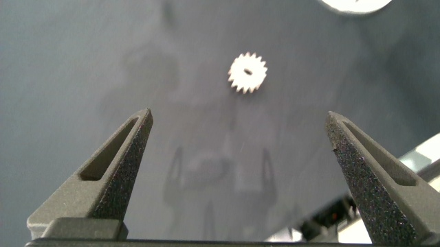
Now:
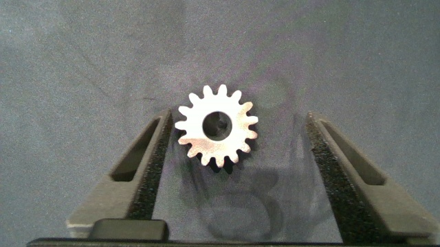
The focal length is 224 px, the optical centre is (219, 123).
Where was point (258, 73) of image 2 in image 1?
[269, 58]
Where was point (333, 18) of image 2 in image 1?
[308, 39]
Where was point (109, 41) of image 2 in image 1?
[205, 33]
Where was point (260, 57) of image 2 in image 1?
[271, 51]
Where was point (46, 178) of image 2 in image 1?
[164, 86]
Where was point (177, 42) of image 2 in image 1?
[234, 38]
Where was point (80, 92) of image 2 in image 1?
[188, 52]
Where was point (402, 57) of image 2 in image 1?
[342, 62]
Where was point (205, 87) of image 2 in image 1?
[246, 52]
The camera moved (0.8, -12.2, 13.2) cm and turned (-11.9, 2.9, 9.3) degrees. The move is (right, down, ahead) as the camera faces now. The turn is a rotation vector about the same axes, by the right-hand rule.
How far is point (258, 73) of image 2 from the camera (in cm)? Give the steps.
Match in image 1: (269, 58)
Lens distortion: small
With the camera's turn undone = (269, 58) rotated by (11.9, -2.9, -9.3) degrees = (245, -3)
Parallax in y = -3 - 73 = -76 px
Pixels from centre = -3 - 123 = -126 px
Depth = (focal length * move down - pixels from centre * move ahead) / parallax = (224 * (-12.2) - (-126) * 13.2) / (-76) = (-2732.8 - (-1663.2)) / (-76) = -1069.6 / (-76) = 14.1 cm
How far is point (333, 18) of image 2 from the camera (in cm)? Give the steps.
Match in image 1: (308, 39)
Lens distortion: small
With the camera's turn undone = (308, 39) rotated by (11.9, -2.9, -9.3) degrees = (284, -31)
Parallax in x = 284 - 333 = -49 px
Pixels from centre = 284 - 219 = 65 px
Depth = (focal length * move right - pixels from centre * move ahead) / parallax = (224 * 0.8 - 65 * 13.2) / (-49) = (179.2 - 858) / (-49) = -678.8 / (-49) = 13.9 cm
